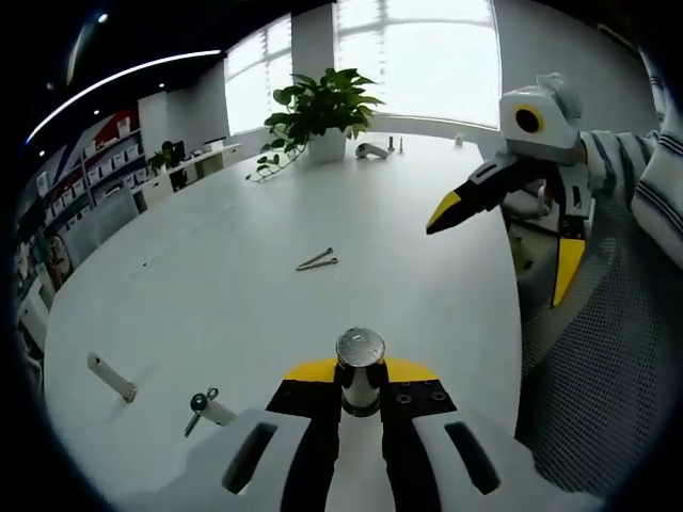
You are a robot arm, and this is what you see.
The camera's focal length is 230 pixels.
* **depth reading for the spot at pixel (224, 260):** 29 centimeters
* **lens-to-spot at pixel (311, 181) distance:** 56 centimeters
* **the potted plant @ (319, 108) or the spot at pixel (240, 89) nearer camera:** The potted plant @ (319, 108)
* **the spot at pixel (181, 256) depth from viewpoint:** 31 centimeters
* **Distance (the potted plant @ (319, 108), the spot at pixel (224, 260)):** 58 centimeters
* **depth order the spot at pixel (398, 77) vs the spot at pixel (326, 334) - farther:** The spot at pixel (398, 77)
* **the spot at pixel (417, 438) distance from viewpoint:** 5 centimeters
